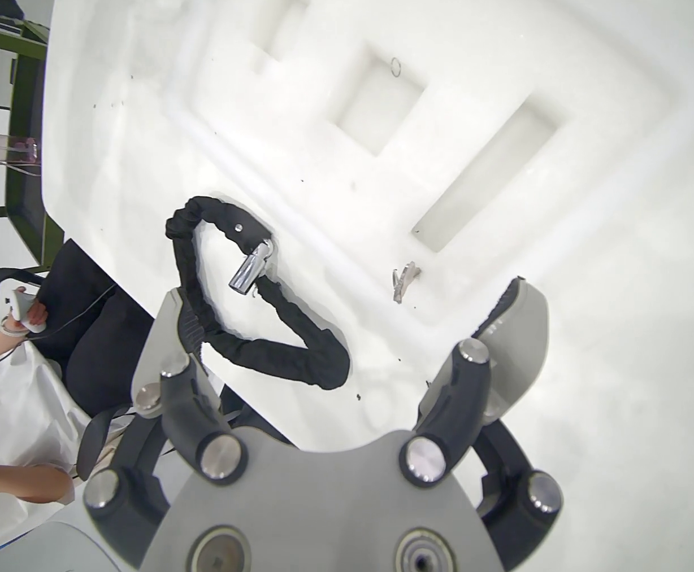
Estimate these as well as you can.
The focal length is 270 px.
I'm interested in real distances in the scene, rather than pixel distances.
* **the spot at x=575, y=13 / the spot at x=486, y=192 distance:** 3.9 inches
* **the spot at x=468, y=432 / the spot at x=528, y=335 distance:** 1.6 inches
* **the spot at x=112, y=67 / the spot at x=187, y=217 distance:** 8.6 inches
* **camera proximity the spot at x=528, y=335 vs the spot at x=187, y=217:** the spot at x=528, y=335
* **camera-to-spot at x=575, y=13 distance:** 4.6 inches
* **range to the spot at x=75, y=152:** 13.3 inches
